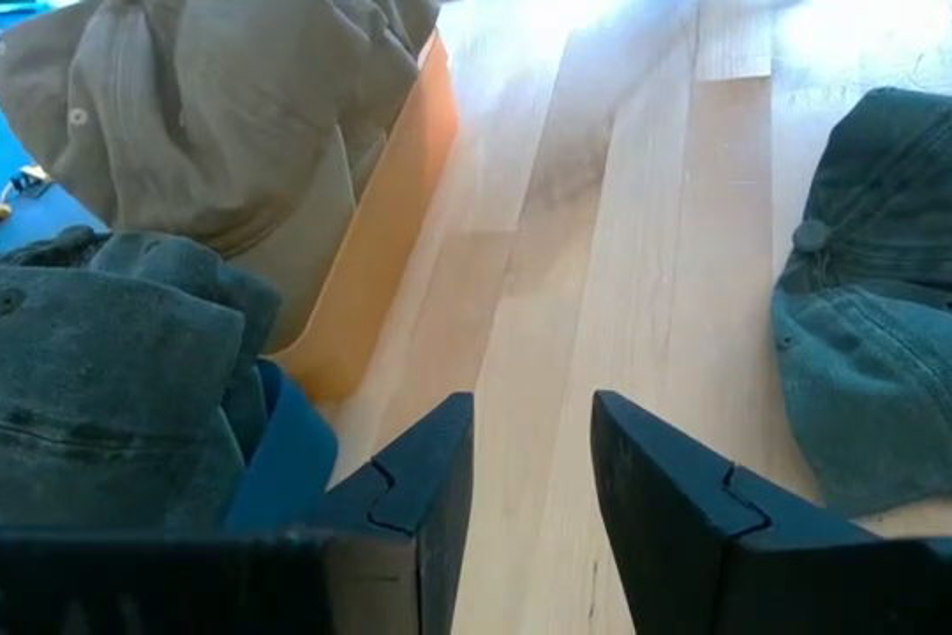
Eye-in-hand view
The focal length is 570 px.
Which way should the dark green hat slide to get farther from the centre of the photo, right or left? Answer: right
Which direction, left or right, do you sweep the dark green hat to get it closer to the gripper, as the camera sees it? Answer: left
